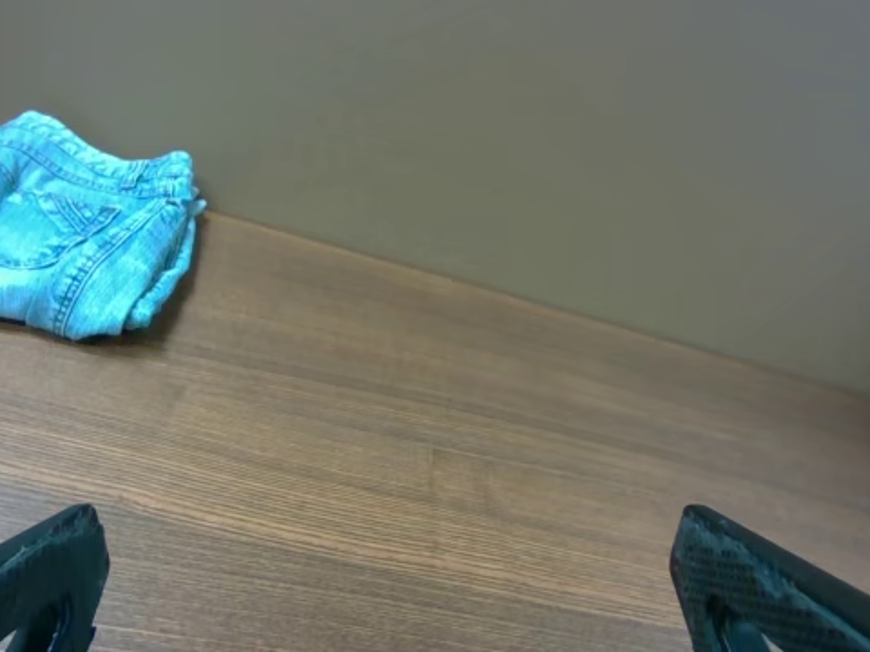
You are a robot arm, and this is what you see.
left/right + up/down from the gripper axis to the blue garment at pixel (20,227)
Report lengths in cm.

26.9 left, 4.8 down

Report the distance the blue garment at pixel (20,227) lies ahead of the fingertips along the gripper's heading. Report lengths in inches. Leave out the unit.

13.3

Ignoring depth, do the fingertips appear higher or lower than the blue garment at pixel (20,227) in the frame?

lower

